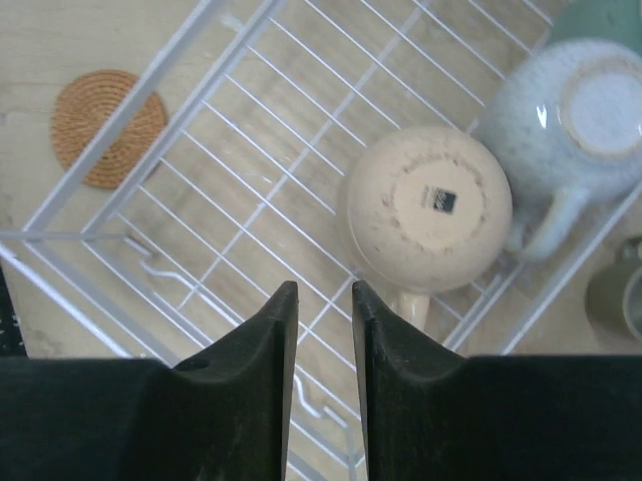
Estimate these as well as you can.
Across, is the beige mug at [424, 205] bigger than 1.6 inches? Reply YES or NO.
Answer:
YES
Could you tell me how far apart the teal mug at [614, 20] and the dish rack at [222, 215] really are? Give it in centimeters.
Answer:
30.2 centimeters
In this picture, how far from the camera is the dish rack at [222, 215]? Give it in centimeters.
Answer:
33.3 centimeters
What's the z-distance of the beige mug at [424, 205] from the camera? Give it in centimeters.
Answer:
19.9 centimeters
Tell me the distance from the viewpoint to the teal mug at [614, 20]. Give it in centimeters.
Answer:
23.7 centimeters
